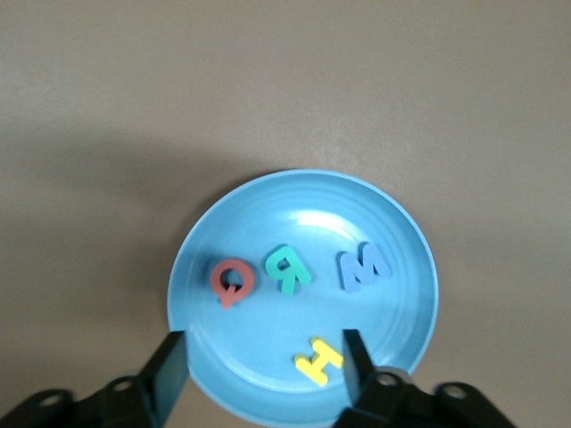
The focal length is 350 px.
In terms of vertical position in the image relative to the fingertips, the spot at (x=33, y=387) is further down.
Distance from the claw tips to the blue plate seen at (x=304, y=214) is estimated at 0.114 m.
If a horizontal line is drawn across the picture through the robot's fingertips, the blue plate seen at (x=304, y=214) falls above it.
